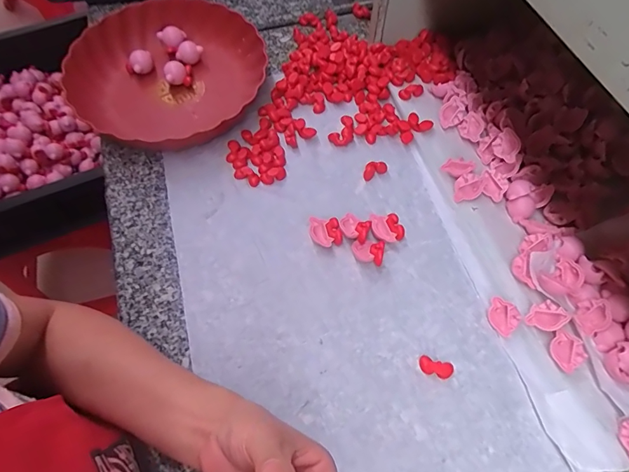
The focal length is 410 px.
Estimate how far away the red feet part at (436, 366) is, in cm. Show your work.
Edges: (418, 362), (453, 372)
Physical span: about 3.5 cm
Span in the image = sqrt((453 - 418)^2 + (372 - 362)^2) = 36 px
Depth = focal length * physical span / span in the image = 410 * 3.5 / 36 = 39.9 cm
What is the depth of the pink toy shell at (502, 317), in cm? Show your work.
Edges: (491, 299), (518, 323)
Physical span: about 3.7 cm
Span in the image = sqrt((518 - 491)^2 + (323 - 299)^2) = 36 px
Depth = focal length * physical span / span in the image = 410 * 3.7 / 36 = 42.1 cm
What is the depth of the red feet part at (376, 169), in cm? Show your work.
Edges: (363, 176), (386, 165)
Physical span: about 3.2 cm
Span in the image = sqrt((386 - 363)^2 + (176 - 165)^2) = 25 px
Depth = focal length * physical span / span in the image = 410 * 3.2 / 25 = 52.5 cm
